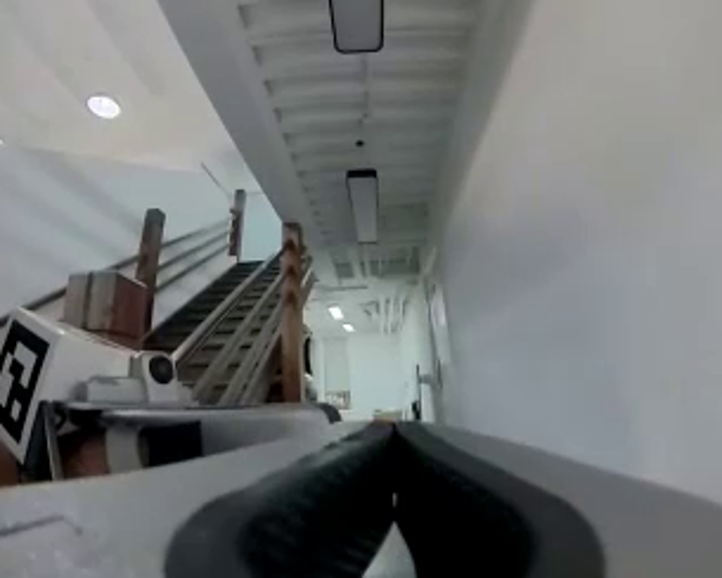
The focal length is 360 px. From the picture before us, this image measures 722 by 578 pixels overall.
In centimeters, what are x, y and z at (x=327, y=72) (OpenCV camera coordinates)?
(-21.8, -127.2, 188.8)

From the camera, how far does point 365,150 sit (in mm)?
2666

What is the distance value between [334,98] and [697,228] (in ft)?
6.990

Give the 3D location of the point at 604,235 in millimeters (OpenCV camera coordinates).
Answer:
(617, -123, 780)

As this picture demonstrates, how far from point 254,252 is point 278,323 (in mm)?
3192

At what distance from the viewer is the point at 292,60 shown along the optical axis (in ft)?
5.873

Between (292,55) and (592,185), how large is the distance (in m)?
1.741

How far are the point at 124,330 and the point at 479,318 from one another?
178.8cm

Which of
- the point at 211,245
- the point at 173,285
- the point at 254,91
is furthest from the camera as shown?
the point at 211,245

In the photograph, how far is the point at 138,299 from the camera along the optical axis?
947mm

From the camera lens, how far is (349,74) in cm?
190.5

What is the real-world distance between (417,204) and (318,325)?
2788mm

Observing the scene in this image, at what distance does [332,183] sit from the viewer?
3.160 m

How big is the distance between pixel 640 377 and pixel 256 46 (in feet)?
7.209

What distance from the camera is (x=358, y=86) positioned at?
2.001 m

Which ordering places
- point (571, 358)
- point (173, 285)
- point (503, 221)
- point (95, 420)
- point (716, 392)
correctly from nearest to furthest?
1. point (95, 420)
2. point (716, 392)
3. point (571, 358)
4. point (503, 221)
5. point (173, 285)

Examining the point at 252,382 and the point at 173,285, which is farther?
the point at 173,285

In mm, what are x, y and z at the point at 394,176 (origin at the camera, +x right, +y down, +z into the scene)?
(287, -998, 3060)

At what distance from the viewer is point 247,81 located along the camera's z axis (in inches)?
66.37

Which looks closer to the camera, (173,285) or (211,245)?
(173,285)

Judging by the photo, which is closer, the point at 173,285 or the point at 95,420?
the point at 95,420

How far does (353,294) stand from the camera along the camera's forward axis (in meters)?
5.804

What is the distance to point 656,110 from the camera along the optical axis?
518 mm
